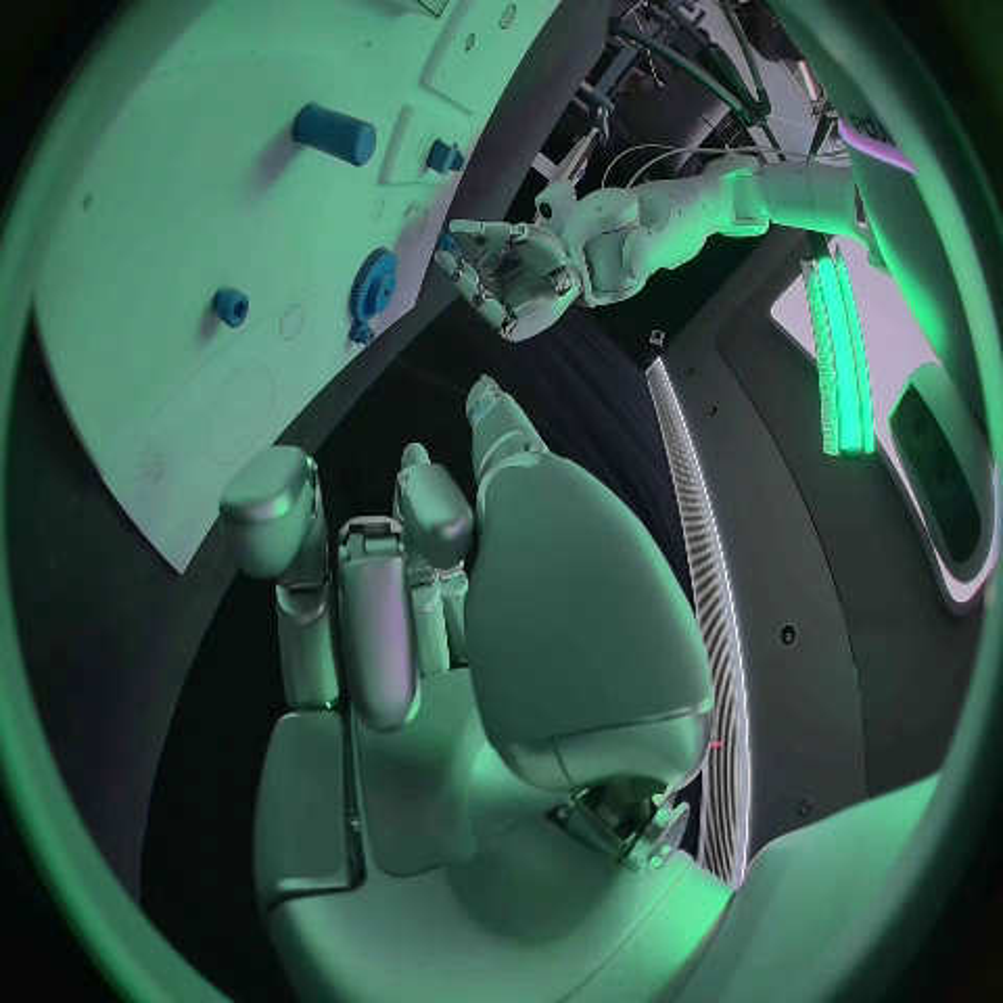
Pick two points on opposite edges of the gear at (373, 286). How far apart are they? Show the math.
Real size ~ 5.9 cm
Edge pixels: (357, 321), (390, 253)
Size in the image = sqrt((390 - 357)**2 + (321 - 253)**2) = 76 px
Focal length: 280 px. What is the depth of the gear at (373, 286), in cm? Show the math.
Depth = focal length * real size / size in the image = 280 * 5.9 / 76 = 21.7 cm
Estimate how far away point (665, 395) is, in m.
2.37
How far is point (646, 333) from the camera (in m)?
2.68
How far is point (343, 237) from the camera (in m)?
0.15
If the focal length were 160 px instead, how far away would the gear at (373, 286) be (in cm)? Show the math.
Depth = focal length * real size / size in the image = 160 * 5.9 / 76 = 12.4 cm
